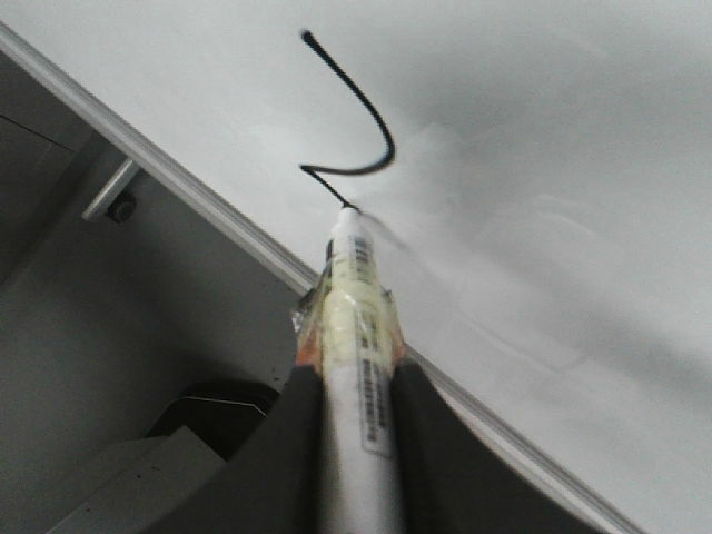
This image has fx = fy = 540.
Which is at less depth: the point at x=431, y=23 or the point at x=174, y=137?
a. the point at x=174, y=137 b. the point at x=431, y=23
b.
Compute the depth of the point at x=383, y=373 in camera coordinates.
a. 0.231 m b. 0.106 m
b.
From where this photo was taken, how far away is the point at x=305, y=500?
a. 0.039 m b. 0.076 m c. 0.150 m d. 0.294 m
b.
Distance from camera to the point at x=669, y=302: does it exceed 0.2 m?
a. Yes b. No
b.
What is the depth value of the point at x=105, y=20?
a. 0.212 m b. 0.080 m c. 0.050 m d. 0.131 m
a.
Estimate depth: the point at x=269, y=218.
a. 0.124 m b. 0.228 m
b.
